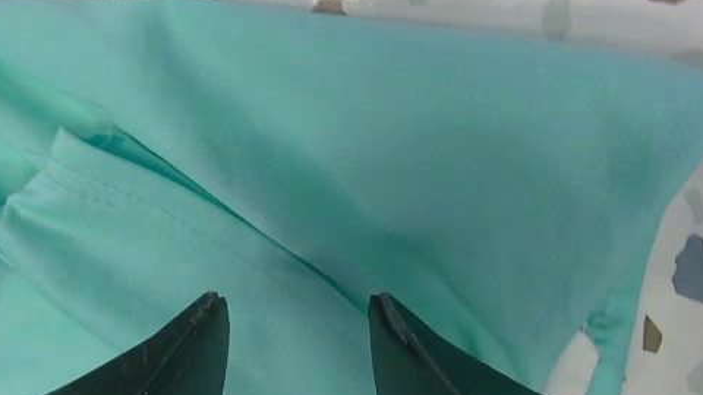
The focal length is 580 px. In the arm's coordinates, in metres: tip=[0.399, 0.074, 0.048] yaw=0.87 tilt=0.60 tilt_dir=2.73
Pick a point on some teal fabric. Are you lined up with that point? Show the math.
Teal fabric: at (50, 168)
Where the gripper would land if lowered vertically: (309, 279)
Error right in the picture ≈ -0.075 m
Error up in the picture ≈ 0.031 m
Picture right, in the arm's axes = (cos(yaw), sin(yaw)) = (cos(0.87), sin(0.87)) = (0.645, 0.764)
Picture up, in the arm's axes = (-sin(yaw), cos(yaw)) = (-0.764, 0.645)
Move = error right * picture right + error up * picture up = -0.075 * (0.645, 0.764) + 0.031 * (-0.764, 0.645) = (-0.072, -0.037) m
New position = tip + move = (0.399, 0.074) + (-0.072, -0.037) = (0.327, 0.037) m
Length of the move = sqrt((-0.072)^2 + (-0.037)^2) = 0.081 m
Lined up (within 0.02 m)? 0.081 >= 0.02, so no
